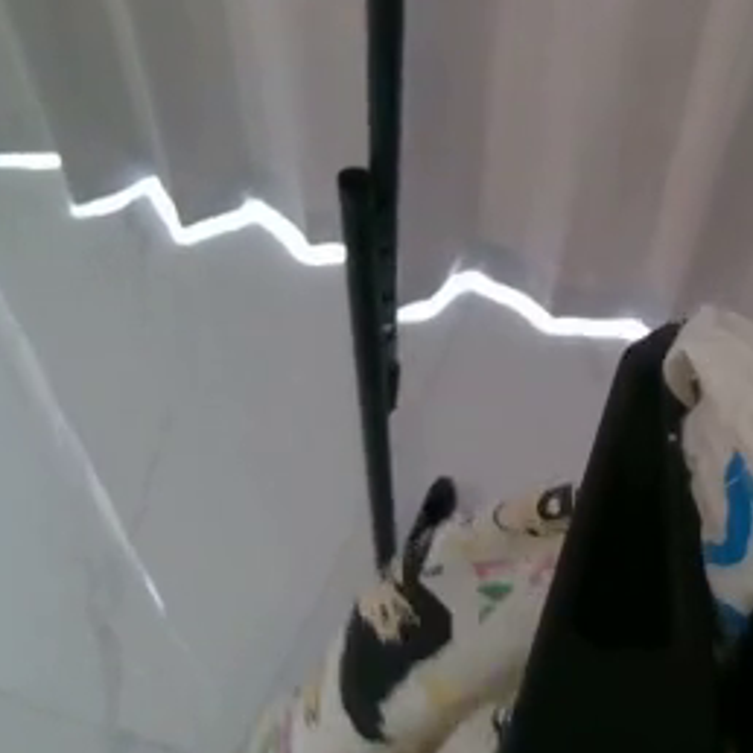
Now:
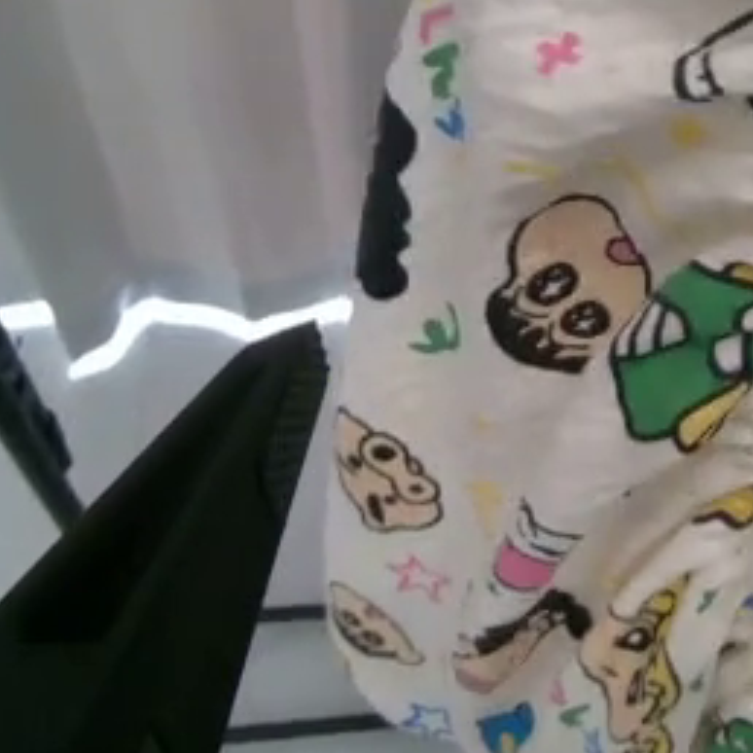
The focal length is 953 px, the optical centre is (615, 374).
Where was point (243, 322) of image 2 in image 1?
[545, 315]
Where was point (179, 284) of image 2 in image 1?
[503, 267]
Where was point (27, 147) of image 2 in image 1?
[430, 124]
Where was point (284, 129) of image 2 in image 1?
[643, 168]
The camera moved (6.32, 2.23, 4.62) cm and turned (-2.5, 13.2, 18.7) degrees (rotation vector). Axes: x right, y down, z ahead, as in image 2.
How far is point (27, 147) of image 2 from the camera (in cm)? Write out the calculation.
Match in image 1: (430, 124)
Lens distortion: too large to triangulate
Depth by eye: about 107.4 cm
